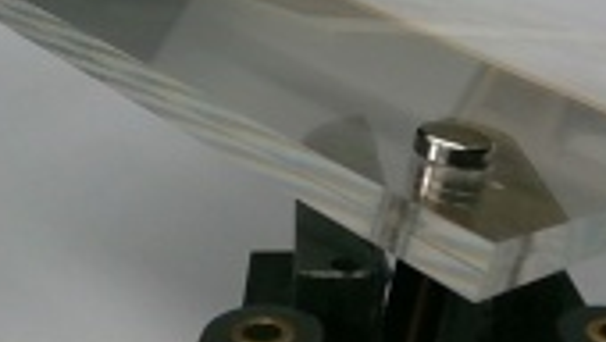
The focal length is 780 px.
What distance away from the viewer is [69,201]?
33.8 cm

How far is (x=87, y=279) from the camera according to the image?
300mm

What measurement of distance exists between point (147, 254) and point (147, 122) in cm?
8.8

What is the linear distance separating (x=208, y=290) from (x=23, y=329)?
0.234 feet

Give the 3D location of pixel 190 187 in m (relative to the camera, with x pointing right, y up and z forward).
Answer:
(-0.047, -0.007, 0.326)

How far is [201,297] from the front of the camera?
0.920 ft

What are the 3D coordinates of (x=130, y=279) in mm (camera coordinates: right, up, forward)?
(-65, -41, 295)

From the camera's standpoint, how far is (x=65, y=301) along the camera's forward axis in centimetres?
29.4

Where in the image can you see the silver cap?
(450, 151)

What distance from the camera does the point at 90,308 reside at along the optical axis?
289 mm

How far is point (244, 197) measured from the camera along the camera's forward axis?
0.314 m

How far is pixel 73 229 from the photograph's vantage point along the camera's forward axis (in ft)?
1.064

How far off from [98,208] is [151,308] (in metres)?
0.067

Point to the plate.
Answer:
(251, 37)

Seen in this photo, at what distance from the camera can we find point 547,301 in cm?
7.6
